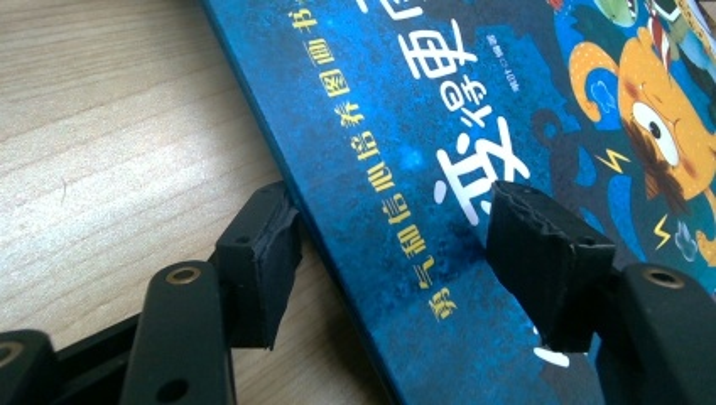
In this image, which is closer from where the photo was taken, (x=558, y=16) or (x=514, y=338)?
(x=514, y=338)

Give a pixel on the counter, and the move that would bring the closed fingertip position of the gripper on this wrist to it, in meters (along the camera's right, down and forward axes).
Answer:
[108, 144], offset (-0.077, -0.018, -0.013)

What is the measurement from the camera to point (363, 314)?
85mm

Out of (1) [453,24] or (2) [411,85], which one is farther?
(1) [453,24]

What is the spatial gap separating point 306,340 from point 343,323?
1.3cm

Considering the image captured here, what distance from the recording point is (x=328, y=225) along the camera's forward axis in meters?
0.09

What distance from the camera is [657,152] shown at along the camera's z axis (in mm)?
169

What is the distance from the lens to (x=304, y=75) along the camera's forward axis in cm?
9.3

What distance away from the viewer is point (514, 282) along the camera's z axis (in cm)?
8.6

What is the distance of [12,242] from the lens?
8.5 cm

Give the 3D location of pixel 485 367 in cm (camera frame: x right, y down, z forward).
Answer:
(3.3, 4.3, 9.5)

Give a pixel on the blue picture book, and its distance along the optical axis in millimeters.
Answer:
(471, 169), 111 millimeters

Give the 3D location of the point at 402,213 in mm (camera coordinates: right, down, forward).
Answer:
(12, 3, 95)

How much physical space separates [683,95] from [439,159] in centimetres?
17.9

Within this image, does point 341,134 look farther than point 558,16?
No

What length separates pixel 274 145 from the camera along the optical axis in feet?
0.29

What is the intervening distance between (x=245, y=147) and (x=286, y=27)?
1.51 inches

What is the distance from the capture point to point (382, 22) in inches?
4.32

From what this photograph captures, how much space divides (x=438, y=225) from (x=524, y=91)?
0.07 meters
